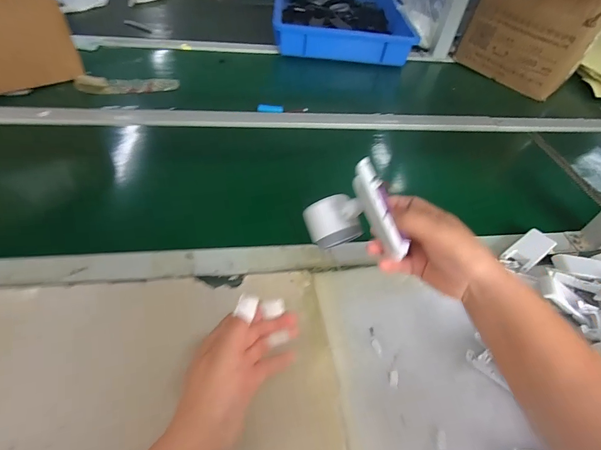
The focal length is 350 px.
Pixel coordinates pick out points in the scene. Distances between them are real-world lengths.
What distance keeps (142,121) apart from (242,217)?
482 mm

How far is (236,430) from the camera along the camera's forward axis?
0.278m

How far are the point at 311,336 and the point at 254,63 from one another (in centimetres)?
78.9

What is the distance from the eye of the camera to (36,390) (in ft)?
1.152

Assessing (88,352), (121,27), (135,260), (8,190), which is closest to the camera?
(88,352)

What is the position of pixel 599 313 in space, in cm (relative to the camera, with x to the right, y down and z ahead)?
(35.0, 10.4, 40.9)

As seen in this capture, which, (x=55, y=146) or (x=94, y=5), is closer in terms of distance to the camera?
(x=55, y=146)

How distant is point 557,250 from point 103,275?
64.0 cm

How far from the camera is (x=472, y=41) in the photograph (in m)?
0.920

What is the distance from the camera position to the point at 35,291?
40.4cm

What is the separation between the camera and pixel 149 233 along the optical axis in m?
0.994

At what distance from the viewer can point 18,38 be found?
2.346 ft

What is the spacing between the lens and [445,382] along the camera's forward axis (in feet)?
1.247

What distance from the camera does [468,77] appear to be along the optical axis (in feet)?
3.202

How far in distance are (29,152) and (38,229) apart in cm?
16.9

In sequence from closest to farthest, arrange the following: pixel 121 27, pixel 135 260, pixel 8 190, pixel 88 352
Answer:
pixel 88 352 → pixel 135 260 → pixel 8 190 → pixel 121 27

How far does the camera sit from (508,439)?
1.125 feet

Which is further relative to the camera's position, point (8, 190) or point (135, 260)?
point (8, 190)

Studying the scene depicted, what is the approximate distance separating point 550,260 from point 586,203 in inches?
9.28

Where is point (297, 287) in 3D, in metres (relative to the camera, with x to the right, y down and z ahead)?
(-0.004, 0.080, 0.441)

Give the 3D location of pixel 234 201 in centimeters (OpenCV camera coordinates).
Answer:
(-21.6, -7.8, 113.4)

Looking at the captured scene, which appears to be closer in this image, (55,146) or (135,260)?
(135,260)

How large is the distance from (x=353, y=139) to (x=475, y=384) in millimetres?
857
